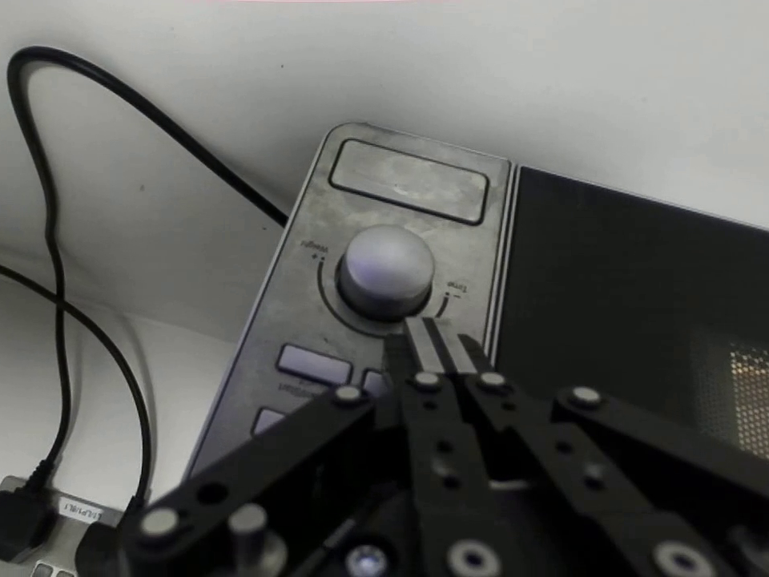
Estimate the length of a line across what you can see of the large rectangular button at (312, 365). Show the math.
Physical size ≈ 2.2 cm
Edge pixels: (280, 356), (349, 377)
Size in pixels = sqrt((349 - 280)^2 + (377 - 356)^2) = 72 px
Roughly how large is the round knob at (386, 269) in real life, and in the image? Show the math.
Physical size ≈ 3.2 cm
Edge pixels: (376, 318), (395, 226)
Size in pixels = sqrt((395 - 376)^2 + (318 - 226)^2) = 94 px
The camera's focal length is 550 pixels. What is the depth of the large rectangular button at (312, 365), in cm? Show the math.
Depth = focal length * physical size / size in pixels = 550 * 2.2 / 72 = 16.8 cm
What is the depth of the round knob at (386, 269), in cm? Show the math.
Depth = focal length * physical size / size in pixels = 550 * 3.2 / 94 = 18.7 cm
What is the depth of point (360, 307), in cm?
18.1
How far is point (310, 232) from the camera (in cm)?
19.9
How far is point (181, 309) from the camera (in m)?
0.48
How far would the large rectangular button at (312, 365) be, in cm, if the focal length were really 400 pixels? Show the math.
Depth = focal length * physical size / size in pixels = 400 * 2.2 / 72 = 12.2 cm
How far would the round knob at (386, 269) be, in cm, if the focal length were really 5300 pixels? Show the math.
Depth = focal length * physical size / size in pixels = 5300 * 3.2 / 94 = 180.4 cm
